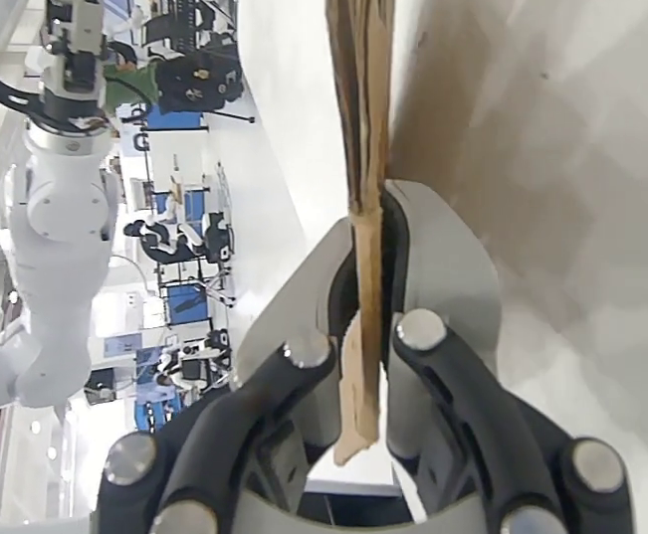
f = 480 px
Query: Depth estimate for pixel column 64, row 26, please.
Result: Estimated at 0.399 m.
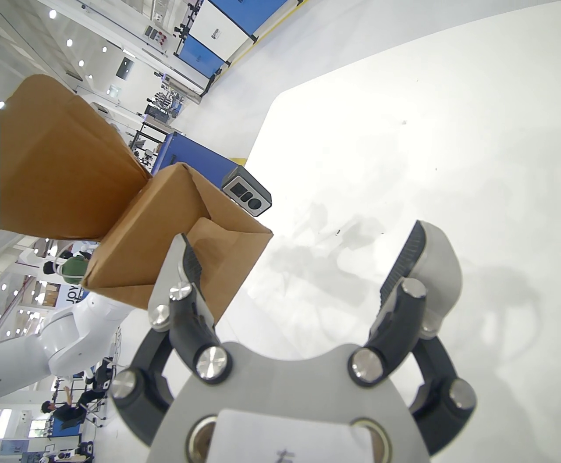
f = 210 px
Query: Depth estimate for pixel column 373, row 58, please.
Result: Estimated at 0.445 m.
